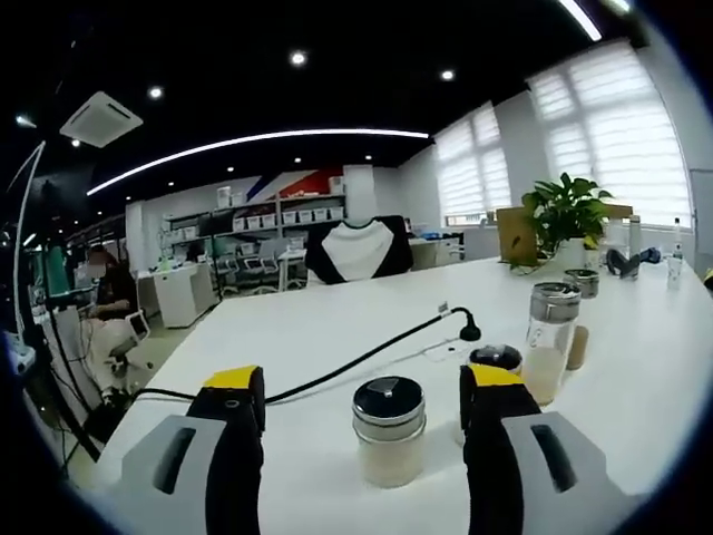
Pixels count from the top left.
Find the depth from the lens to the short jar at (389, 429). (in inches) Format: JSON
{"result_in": 4.2}
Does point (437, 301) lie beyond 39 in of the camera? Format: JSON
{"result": false}
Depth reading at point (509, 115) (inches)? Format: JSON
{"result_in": 81.1}
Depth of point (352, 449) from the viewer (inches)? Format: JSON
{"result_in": 6.4}
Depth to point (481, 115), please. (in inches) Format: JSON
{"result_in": 99.2}
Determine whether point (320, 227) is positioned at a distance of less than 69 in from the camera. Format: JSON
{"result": true}
